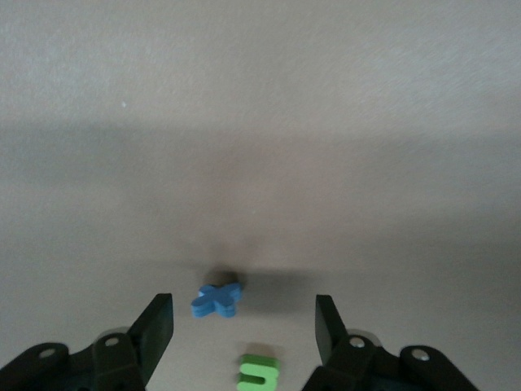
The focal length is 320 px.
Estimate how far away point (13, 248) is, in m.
0.18
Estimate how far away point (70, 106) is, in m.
0.16
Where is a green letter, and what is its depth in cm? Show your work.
Location: (257, 370)
Opposite edges: (239, 372), (279, 372)
Size in pixels = 279 - 239 = 40 px
Actual size ≈ 2.5 cm
Distance from the camera = focal length * actual size / size in pixels = 320 * 2.5 / 40 = 20.0 cm
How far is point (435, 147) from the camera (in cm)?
16.0
